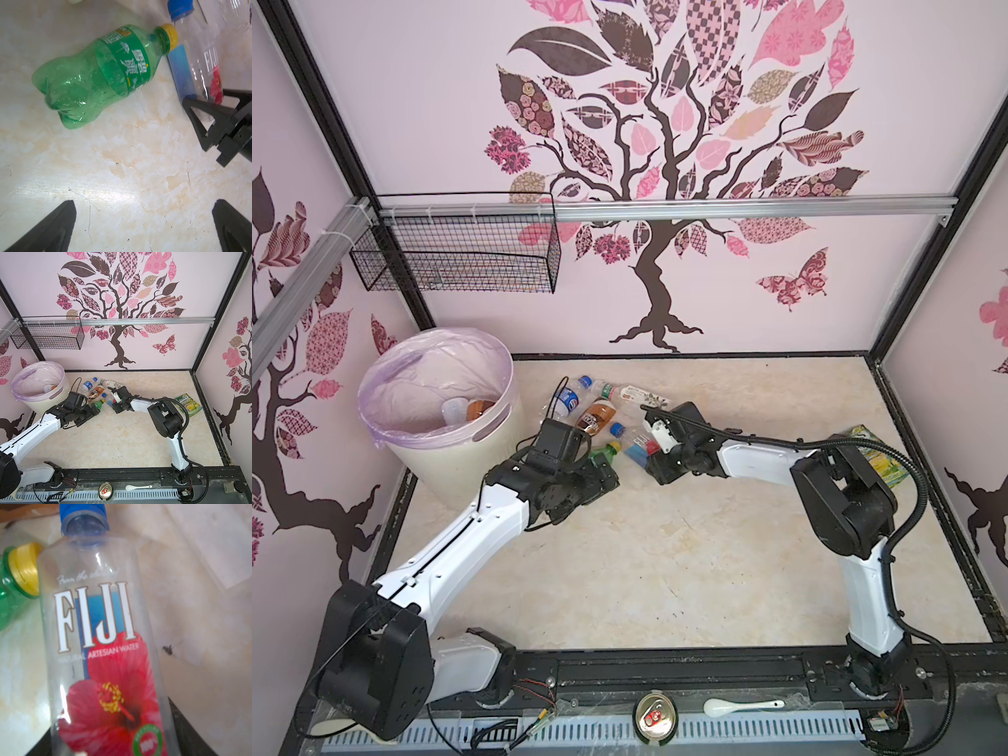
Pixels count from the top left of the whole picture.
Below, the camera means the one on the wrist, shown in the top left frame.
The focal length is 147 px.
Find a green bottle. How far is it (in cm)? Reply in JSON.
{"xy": [94, 75], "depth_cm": 13.0}
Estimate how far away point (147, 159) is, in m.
0.23
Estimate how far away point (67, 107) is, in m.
0.12
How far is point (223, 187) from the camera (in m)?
0.35
